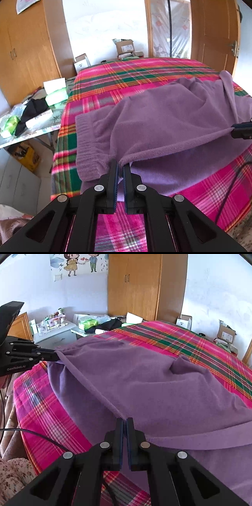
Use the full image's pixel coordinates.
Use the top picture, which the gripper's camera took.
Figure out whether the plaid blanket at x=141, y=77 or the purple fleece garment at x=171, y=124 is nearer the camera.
purple fleece garment

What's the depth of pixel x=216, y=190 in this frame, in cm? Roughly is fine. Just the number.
12

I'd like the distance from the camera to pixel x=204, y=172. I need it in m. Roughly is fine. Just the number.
0.13

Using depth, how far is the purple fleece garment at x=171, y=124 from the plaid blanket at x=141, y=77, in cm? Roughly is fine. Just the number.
27

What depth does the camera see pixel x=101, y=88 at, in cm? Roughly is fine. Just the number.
34

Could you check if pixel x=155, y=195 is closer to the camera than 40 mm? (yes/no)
no

